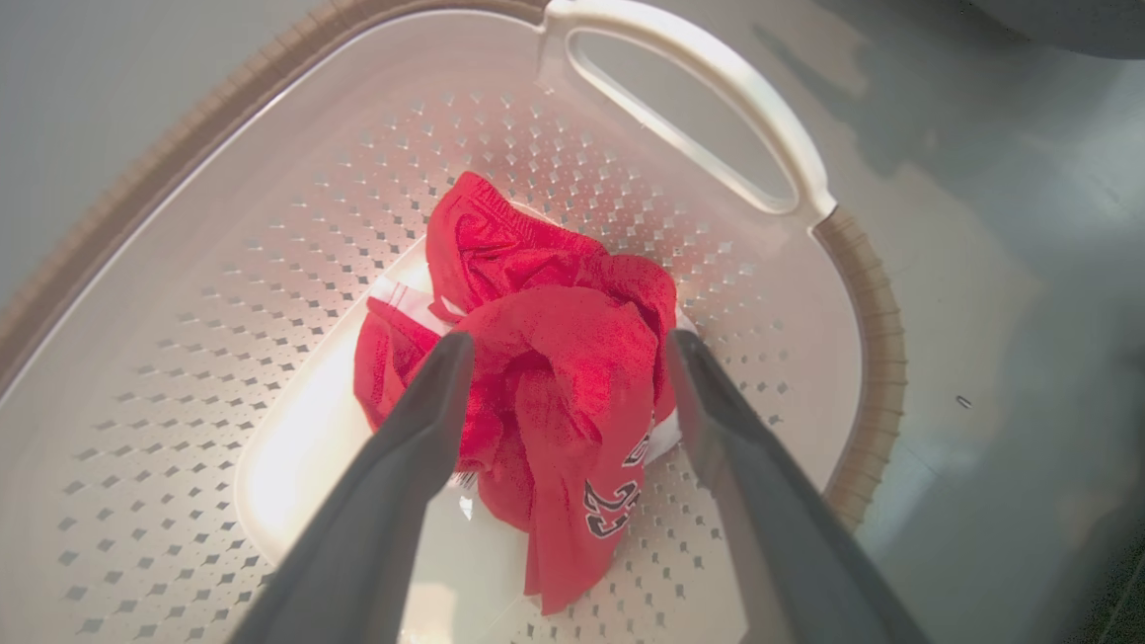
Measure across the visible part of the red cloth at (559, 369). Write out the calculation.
Actual span ≈ 18.8 cm
Edge pixels: (546, 222), (580, 595)
Span in pixels = √((580 - 546)² + (595 - 222)²) = 375 px
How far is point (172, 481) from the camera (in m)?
0.204
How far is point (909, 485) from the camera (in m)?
0.293
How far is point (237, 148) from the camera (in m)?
0.147
